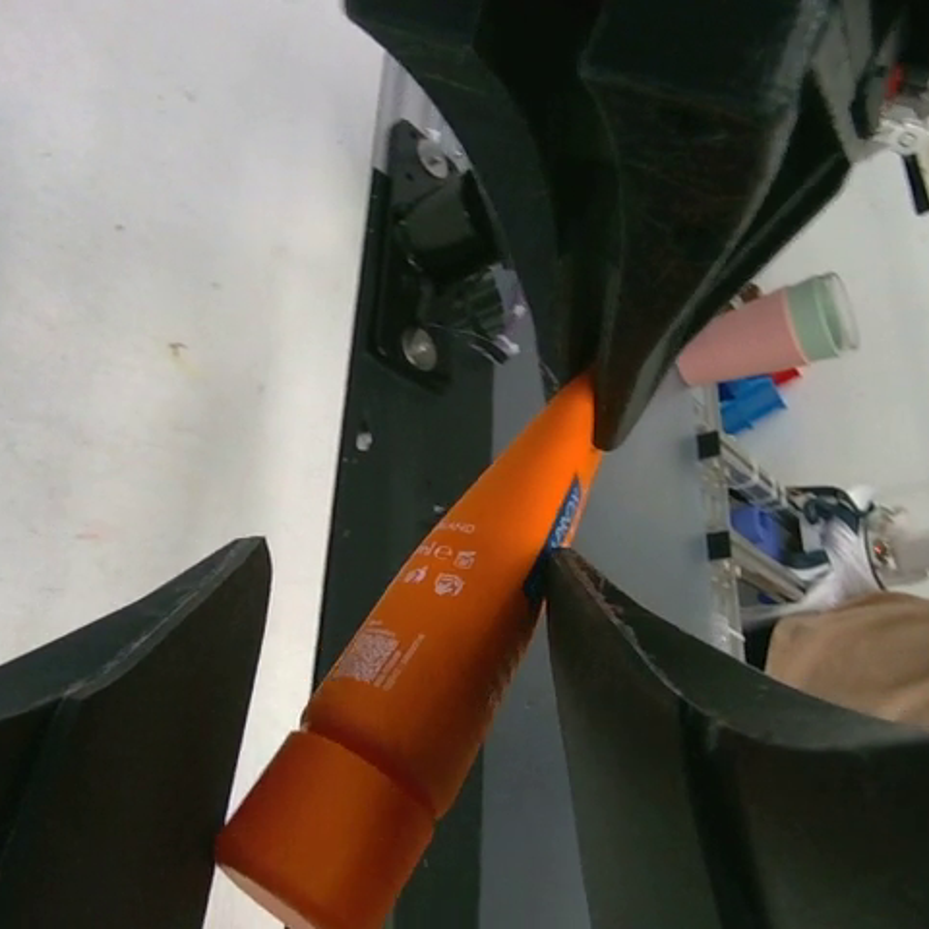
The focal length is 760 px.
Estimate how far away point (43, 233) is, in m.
0.326
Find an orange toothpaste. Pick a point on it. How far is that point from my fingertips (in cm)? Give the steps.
Where the fingertips would meet: pixel (401, 560), depth: about 14.9 cm
Orange toothpaste: pixel (329, 833), depth: about 10.2 cm
Ahead = object depth - fingertip depth = 10.2 - 14.9 = -4.7 cm
Right of the fingertips: about -0.8 cm
Down from the fingertips: about 3.1 cm
Distance = sqrt(ahead^2 + right^2 + down^2) = sqrt((-4.7)^2 + (-0.8)^2 + 3.1^2) = 5.7 cm
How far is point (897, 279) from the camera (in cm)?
232.1
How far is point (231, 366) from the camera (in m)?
0.387
